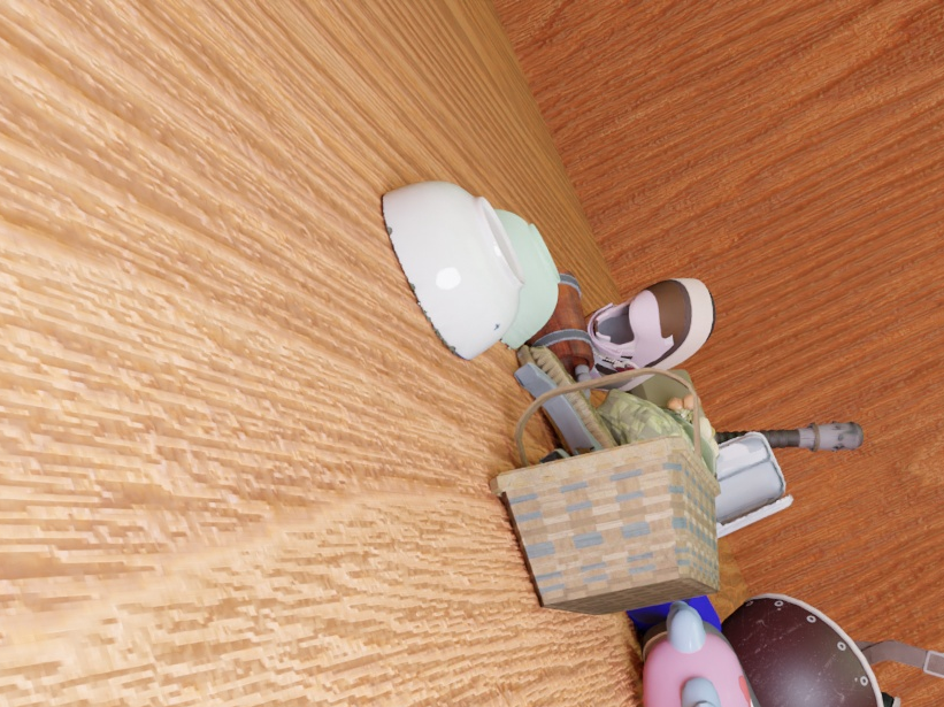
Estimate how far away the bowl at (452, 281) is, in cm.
87.1
